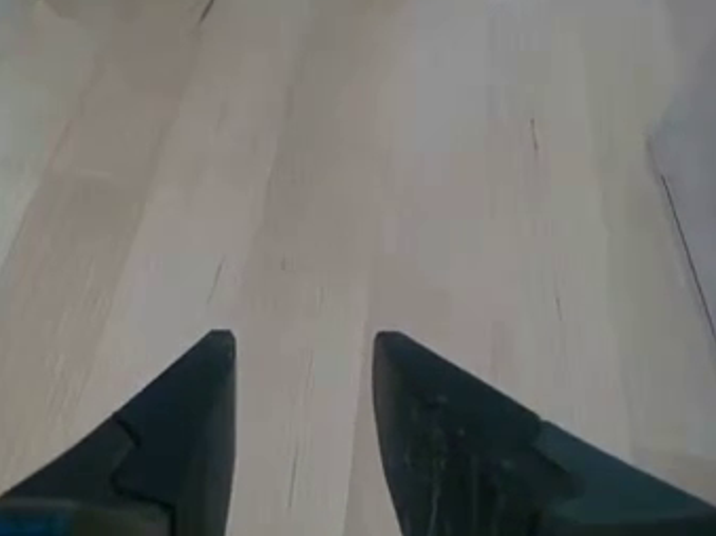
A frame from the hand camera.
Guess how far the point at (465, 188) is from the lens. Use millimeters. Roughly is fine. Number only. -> 299
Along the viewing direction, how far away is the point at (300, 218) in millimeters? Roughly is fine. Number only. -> 278
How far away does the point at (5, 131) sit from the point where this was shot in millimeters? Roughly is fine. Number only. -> 280
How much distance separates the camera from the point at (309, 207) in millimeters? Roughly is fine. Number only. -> 282
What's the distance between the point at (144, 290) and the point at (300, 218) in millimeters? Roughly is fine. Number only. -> 70
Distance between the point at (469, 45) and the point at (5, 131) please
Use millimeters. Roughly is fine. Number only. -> 226
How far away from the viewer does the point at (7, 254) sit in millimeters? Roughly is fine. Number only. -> 248
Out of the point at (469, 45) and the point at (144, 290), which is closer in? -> point at (144, 290)
